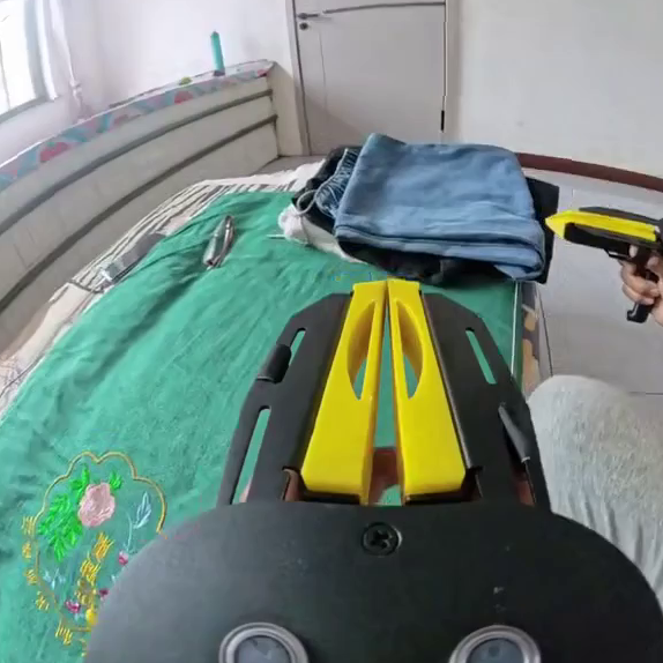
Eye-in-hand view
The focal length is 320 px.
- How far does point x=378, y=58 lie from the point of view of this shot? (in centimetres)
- Its depth is about 183.5 cm.
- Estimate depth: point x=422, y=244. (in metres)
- I'd estimate 0.533 m.
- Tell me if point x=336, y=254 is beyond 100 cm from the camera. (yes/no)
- no
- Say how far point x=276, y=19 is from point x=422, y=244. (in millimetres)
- Close to 2651 mm.
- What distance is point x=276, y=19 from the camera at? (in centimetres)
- The camera is 179.3 cm from point x=276, y=19.
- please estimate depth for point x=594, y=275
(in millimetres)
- 1175 mm.
